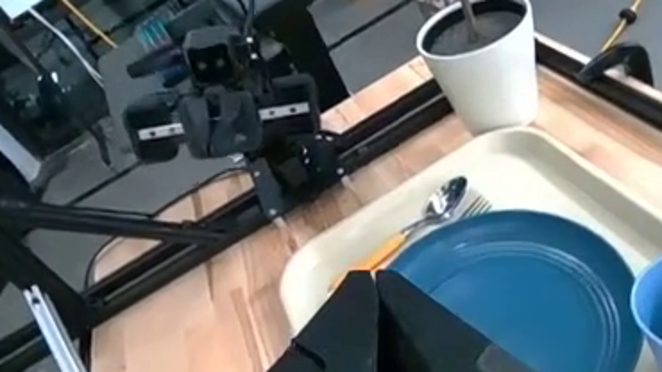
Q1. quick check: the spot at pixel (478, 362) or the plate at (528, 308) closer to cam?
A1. The spot at pixel (478, 362)

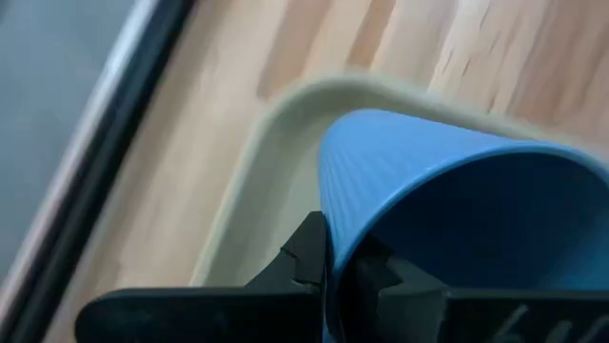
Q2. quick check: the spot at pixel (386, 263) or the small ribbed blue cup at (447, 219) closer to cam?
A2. The spot at pixel (386, 263)

